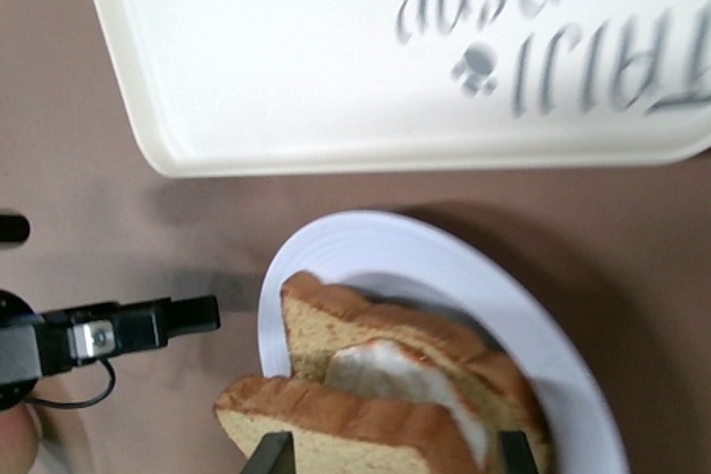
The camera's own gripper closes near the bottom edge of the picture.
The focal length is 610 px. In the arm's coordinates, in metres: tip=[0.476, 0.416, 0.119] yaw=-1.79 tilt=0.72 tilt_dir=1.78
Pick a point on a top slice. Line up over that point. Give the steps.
Top slice: pixel (371, 446)
Going straight down, the gripper lands at: (547, 325)
Gap right in the picture: about -0.052 m
Gap up in the picture: about -0.054 m
Picture right, in the arm's axes = (cos(yaw), sin(yaw)) = (cos(-1.79), sin(-1.79)) = (-0.217, -0.976)
Picture up, in the arm's axes = (-sin(yaw), cos(yaw)) = (0.976, -0.217)
Move = gap right * picture right + gap up * picture up = -0.052 * (-0.217, -0.976) + (-0.054) * (0.976, -0.217) = (-0.041, 0.062) m
New position = tip + move = (0.476, 0.416) + (-0.041, 0.062) = (0.435, 0.478) m
Distance to move = sqrt((-0.041)^2 + 0.062^2) = 0.074 m
Lined up before moving (within 0.02 m)? 0.074 >= 0.02, so no
